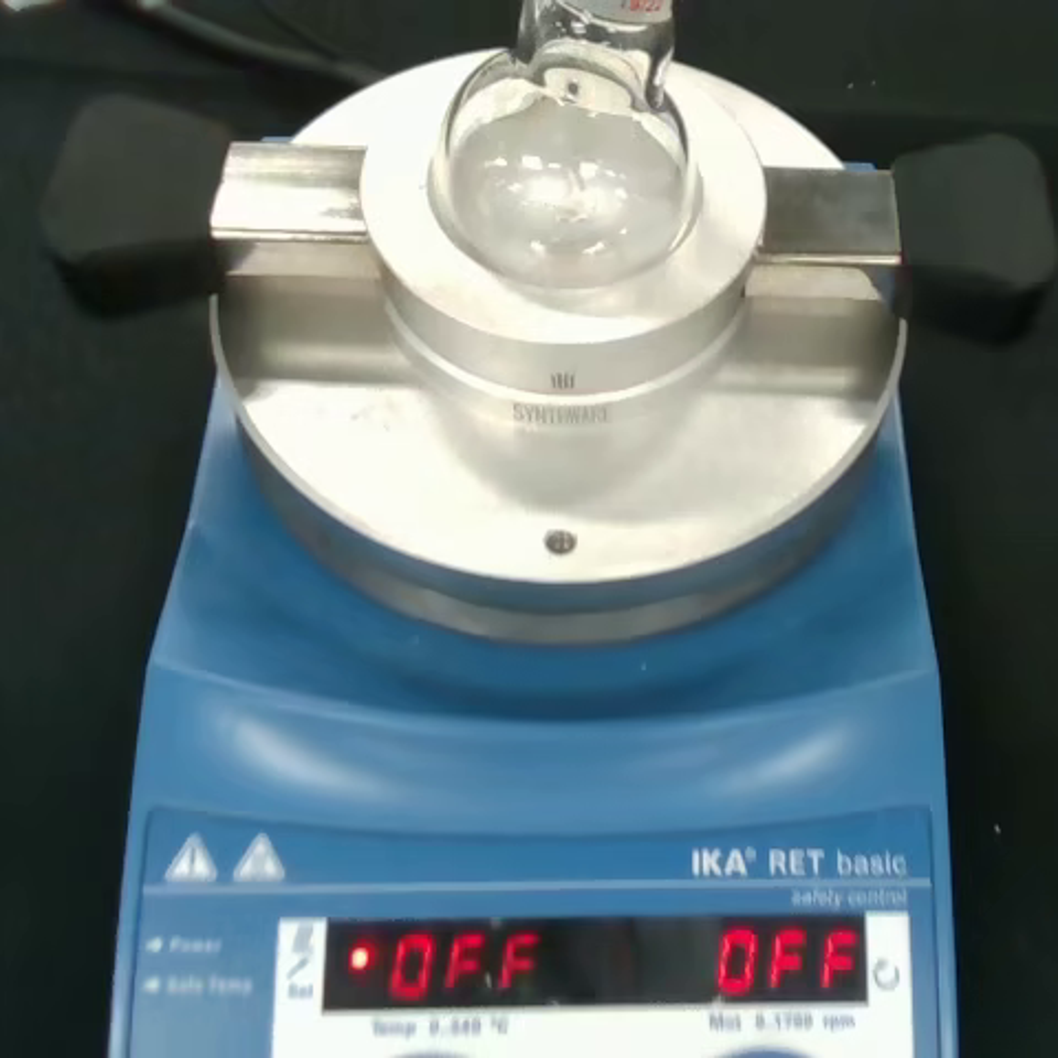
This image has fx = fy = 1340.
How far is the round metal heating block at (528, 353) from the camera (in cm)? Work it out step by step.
Actual span ≈ 11.2 cm
Edge pixels: (247, 448), (791, 266)
Span in pixels = √((791 − 247)² + (448 − 266)²) = 574 px
Distance from the camera = focal length × actual span ÷ span in pixels = 1340 × 11.2 ÷ 574 = 26.1 cm
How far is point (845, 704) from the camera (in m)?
0.277
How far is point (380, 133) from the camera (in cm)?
26.1
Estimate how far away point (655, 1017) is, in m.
0.259
